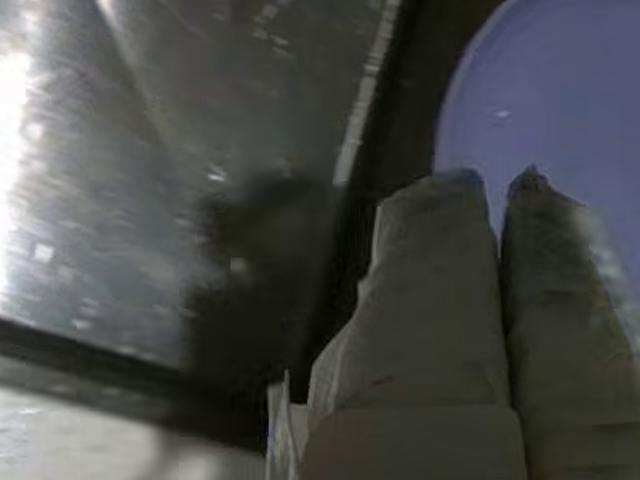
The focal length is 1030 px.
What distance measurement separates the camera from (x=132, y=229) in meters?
0.64

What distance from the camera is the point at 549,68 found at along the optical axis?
45.8 cm

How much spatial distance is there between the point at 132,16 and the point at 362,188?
177 millimetres

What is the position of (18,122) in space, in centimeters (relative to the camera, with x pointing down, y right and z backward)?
(-6.8, -17.5, -61.8)

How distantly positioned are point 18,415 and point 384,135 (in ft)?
1.11

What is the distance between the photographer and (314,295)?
65.8 centimetres

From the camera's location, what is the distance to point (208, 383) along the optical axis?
25.07 inches

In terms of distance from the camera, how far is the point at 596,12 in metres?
0.46

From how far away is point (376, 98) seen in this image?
26.79 inches

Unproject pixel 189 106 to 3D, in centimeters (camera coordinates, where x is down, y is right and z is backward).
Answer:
(-8.3, -8.0, -65.5)

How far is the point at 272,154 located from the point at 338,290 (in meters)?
0.10

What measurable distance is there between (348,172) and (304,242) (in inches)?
2.16

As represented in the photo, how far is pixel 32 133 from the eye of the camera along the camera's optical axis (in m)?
0.62

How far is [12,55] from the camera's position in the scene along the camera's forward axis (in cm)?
61.8

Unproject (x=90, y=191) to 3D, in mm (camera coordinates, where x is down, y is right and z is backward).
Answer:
(-29, -137, -634)

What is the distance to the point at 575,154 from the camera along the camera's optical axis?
46.3 centimetres

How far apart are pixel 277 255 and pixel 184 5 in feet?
0.55
